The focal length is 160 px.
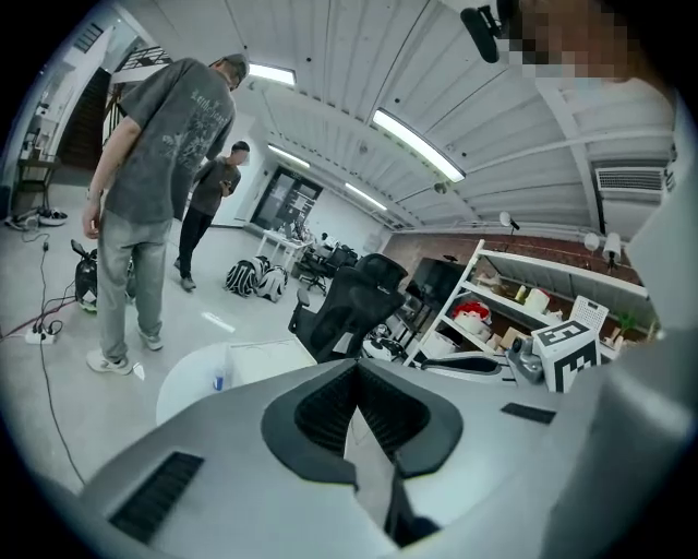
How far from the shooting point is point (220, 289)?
159.1 cm

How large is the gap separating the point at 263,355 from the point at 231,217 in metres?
4.930

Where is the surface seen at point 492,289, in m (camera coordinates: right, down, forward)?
(1.396, 0.106, 1.346)

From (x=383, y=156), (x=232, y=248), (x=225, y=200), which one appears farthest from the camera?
(x=225, y=200)

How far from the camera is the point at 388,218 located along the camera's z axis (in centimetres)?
458.6

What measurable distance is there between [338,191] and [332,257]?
2157 mm

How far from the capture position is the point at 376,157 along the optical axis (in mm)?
2639

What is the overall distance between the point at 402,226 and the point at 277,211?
145.96 inches

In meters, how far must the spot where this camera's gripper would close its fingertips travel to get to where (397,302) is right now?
0.929

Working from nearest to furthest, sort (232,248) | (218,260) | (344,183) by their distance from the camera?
(218,260)
(232,248)
(344,183)

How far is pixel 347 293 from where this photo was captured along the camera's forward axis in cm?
89.9

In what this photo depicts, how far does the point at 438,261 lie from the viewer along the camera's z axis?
8.156ft

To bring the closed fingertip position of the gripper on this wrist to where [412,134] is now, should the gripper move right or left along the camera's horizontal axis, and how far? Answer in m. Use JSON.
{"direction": "right", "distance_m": 0.607}

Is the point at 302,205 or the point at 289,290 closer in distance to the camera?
the point at 289,290

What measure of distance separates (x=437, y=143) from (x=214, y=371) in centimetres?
269.8

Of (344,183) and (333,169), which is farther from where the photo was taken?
(344,183)

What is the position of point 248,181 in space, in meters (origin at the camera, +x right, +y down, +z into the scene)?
(-2.788, -2.625, 3.629)

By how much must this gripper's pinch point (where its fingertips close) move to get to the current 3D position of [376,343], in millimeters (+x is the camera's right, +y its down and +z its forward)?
(305, 751, 1863)

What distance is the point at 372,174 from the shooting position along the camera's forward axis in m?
3.318

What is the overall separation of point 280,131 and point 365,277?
443.4 centimetres

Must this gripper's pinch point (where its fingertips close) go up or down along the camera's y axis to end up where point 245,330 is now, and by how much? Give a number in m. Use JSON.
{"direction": "down", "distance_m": 0.418}

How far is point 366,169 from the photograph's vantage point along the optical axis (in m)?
3.241

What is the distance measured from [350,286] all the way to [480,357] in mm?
734

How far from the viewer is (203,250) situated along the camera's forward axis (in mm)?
2066

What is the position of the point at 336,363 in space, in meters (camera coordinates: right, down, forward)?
(-0.010, 0.054, 0.099)

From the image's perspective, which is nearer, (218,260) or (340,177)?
(218,260)

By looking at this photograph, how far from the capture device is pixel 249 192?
155.57 inches
